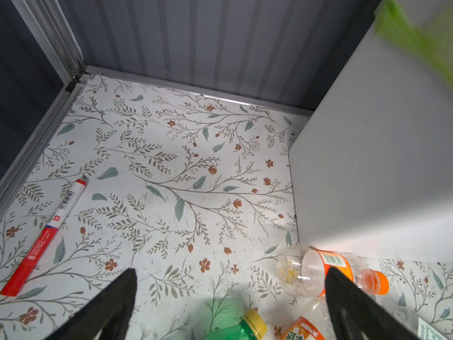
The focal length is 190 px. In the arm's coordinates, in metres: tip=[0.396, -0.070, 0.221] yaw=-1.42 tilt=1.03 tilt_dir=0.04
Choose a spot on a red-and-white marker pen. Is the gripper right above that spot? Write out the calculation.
Red-and-white marker pen: at (46, 235)
Spot straight below the gripper: (203, 290)
Gap right in the image ≈ -0.210 m
Gap up in the image ≈ 0.059 m
Image right, in the arm's axes = (cos(yaw), sin(yaw)) = (cos(-1.42), sin(-1.42)) = (0.150, -0.989)
Image up, in the arm's axes = (-sin(yaw), cos(yaw)) = (0.989, 0.150)
Move = gap right * image right + gap up * image up = -0.210 * (0.150, -0.989) + 0.059 * (0.989, 0.150) = (0.027, 0.217) m
New position = tip + move = (0.396, -0.070) + (0.027, 0.217) = (0.423, 0.147) m
Distance to move = sqrt(0.027^2 + 0.217^2) = 0.219 m
Lined up (within 0.02 m)? 0.219 >= 0.02, so no
